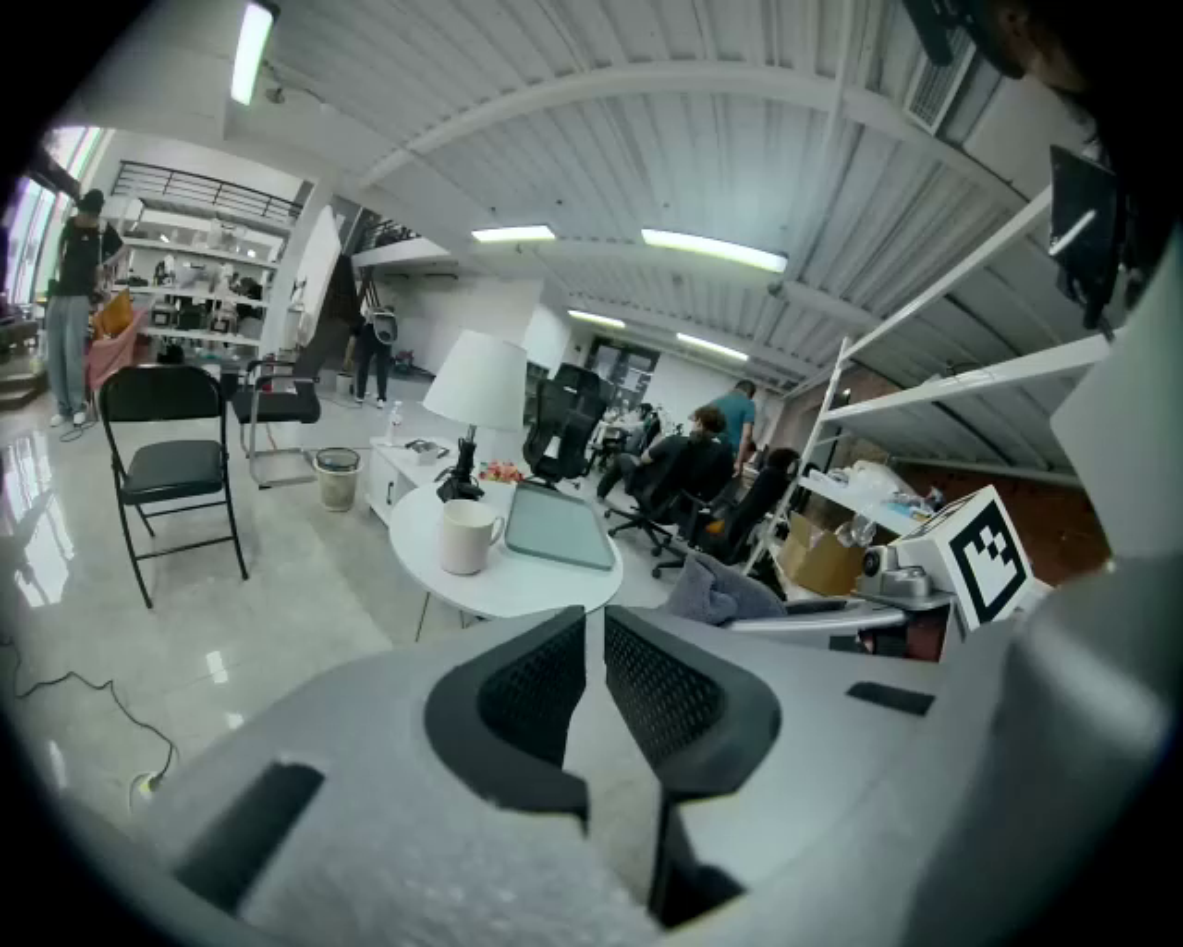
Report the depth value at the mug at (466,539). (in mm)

It's roughly 379 millimeters from the lens.

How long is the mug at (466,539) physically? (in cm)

Maybe 11.7 centimeters.

